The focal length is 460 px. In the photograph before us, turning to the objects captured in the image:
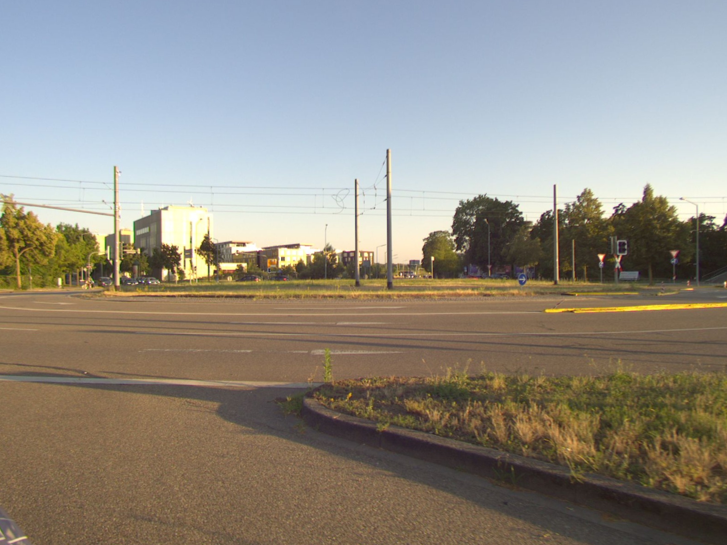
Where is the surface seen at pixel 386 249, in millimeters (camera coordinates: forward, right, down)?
(28913, 1435, -1419)

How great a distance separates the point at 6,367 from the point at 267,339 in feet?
14.5

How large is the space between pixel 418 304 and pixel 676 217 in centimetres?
5488

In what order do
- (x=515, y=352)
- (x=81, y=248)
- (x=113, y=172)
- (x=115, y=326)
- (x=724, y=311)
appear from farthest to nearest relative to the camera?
(x=81, y=248)
(x=113, y=172)
(x=724, y=311)
(x=115, y=326)
(x=515, y=352)

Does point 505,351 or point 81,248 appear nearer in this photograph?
point 505,351

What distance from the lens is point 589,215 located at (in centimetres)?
6715

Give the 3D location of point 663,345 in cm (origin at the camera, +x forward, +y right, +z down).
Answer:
(888, 563, 133)

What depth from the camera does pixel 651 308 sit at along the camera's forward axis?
15952mm

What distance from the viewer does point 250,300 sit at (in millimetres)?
20654

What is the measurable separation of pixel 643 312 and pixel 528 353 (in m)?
8.89

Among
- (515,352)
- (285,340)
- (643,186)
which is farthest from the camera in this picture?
(643,186)

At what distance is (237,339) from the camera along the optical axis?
9551 millimetres

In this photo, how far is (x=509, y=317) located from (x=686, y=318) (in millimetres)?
4664

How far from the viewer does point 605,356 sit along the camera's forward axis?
793 centimetres

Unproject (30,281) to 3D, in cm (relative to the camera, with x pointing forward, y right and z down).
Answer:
(6044, -4528, 118)

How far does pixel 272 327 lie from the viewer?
11.4 meters

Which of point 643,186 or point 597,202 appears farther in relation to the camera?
point 597,202

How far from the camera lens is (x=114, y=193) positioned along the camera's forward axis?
102 feet

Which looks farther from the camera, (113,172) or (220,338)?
(113,172)

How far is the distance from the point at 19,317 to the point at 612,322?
18.2 meters

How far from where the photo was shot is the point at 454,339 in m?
9.49

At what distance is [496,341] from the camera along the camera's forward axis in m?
9.20

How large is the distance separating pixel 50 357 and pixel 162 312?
8478 mm
